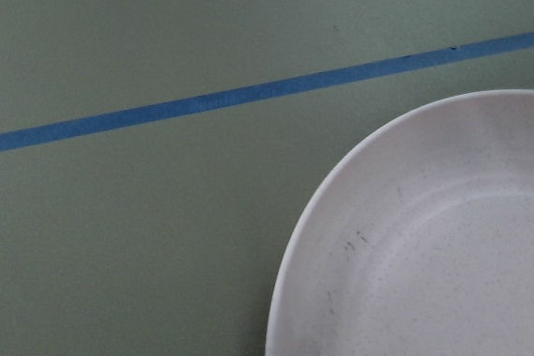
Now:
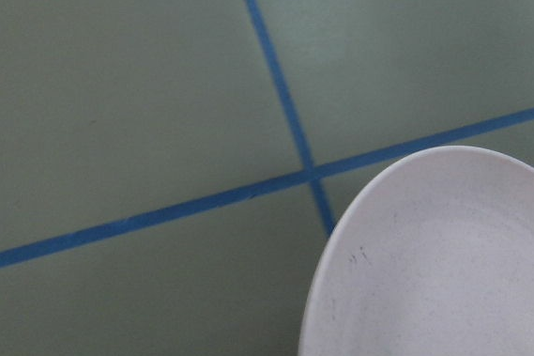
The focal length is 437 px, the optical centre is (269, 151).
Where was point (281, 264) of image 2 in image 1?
out of view
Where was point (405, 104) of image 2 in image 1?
out of view
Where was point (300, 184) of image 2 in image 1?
out of view
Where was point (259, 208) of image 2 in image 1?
out of view
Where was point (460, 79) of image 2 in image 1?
out of view
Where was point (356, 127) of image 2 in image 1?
out of view
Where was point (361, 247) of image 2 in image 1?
moved
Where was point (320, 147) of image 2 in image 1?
out of view
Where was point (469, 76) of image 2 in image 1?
out of view
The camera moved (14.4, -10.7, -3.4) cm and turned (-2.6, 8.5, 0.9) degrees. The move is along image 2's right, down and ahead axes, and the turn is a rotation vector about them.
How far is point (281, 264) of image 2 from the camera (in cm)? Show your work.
Match in image 1: out of view, so can't triangulate
Depth by eye ~ 29.0 cm
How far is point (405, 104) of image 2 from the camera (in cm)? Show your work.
Match in image 1: out of view, so can't triangulate
Depth by eye ~ 35.8 cm
